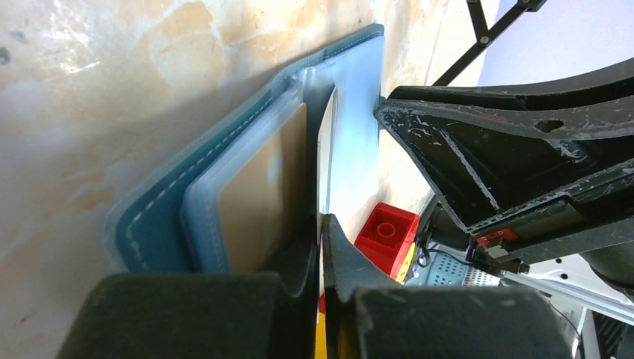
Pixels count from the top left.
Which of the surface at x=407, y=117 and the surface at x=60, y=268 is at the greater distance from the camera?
the surface at x=407, y=117
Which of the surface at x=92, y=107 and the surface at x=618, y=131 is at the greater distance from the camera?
the surface at x=618, y=131
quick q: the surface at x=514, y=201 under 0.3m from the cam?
yes
